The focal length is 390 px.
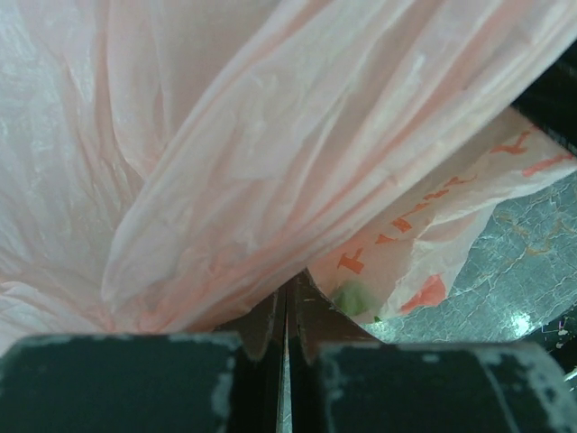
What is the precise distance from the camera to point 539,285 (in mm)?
203

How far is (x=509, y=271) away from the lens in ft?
0.650

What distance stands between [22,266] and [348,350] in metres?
0.148

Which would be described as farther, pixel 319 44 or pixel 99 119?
pixel 99 119

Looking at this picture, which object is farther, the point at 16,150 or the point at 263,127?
the point at 16,150

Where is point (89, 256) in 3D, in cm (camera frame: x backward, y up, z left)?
(-14.1, -1.5, 7.2)

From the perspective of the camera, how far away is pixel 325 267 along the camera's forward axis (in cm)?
17.3

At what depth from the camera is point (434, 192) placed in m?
0.173

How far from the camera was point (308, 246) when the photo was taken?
10.5cm

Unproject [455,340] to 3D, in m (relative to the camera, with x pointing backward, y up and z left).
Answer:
(-0.196, -0.063, -0.085)

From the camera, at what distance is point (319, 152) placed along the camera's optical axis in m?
0.102

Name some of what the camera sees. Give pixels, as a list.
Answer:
- plastic bag [175,179]

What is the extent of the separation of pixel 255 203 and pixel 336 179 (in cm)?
2.3

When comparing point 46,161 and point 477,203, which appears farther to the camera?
point 477,203

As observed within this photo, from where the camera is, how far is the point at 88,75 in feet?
0.448

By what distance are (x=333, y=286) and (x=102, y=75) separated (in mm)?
122

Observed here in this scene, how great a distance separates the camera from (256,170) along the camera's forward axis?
0.106 metres
